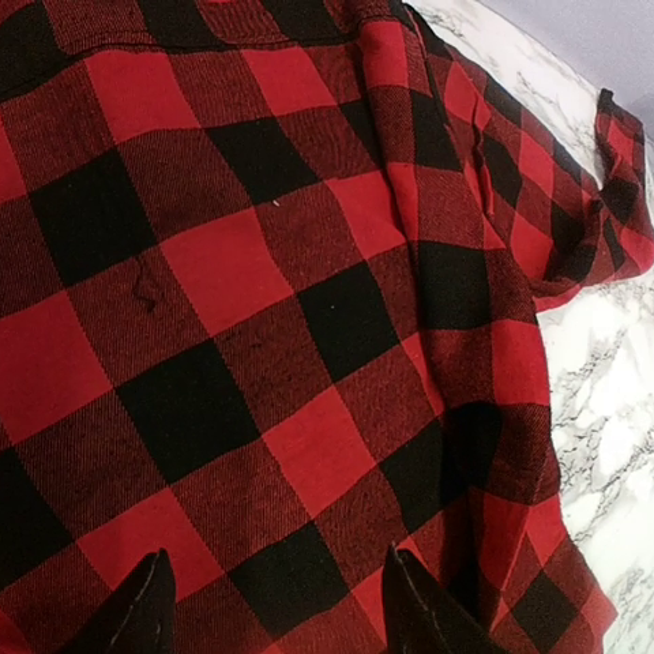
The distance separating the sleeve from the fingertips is 285 mm.
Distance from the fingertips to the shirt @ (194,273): 109 mm.
